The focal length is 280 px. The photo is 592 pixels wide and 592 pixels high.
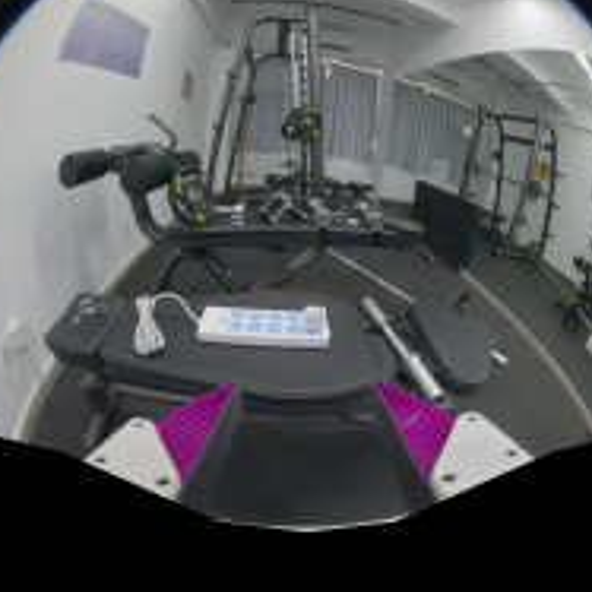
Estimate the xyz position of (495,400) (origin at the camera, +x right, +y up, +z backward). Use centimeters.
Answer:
(103.2, -56.9, -108.7)

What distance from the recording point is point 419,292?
2004 millimetres

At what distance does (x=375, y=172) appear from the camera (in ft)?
15.235

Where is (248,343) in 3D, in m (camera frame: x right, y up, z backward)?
(-0.106, -0.106, -0.607)

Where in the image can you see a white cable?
(150, 327)

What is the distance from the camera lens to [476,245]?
3235 millimetres

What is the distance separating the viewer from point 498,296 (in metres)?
2.020

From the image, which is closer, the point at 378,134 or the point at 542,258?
the point at 542,258

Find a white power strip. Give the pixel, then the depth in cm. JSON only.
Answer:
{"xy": [270, 324], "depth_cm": 63.6}

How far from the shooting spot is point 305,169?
2548 mm

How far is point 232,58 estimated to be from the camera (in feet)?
9.677

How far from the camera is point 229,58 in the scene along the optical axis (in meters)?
2.941

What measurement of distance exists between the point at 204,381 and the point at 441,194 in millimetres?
3004

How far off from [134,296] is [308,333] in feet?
4.799

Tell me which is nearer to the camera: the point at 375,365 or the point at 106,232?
the point at 375,365

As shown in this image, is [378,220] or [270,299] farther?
[378,220]

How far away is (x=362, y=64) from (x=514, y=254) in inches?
158.36

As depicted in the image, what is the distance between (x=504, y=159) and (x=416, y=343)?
5.378 metres

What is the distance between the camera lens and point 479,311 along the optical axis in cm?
183.6
